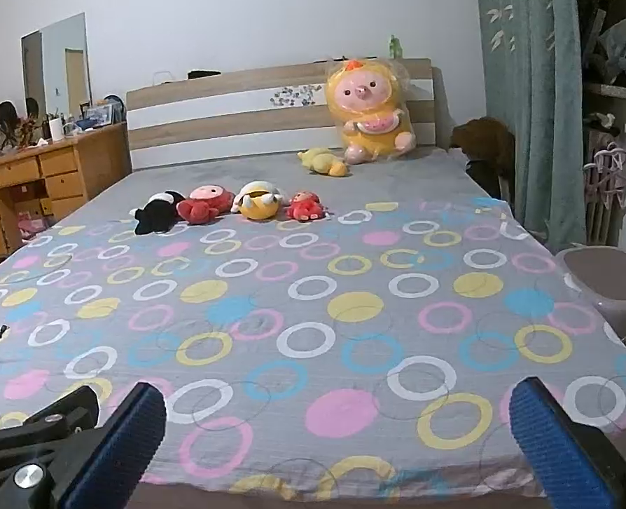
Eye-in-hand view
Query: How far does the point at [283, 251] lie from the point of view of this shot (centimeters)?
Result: Looks like 114 centimeters.
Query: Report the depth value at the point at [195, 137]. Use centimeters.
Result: Roughly 236 centimeters from the viewpoint.
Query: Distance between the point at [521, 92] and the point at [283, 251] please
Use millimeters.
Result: Around 1086 millimeters.
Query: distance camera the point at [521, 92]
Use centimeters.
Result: It's 141 centimeters away.
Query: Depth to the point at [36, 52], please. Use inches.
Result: Approximately 90 inches.
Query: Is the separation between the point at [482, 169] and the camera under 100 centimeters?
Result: No
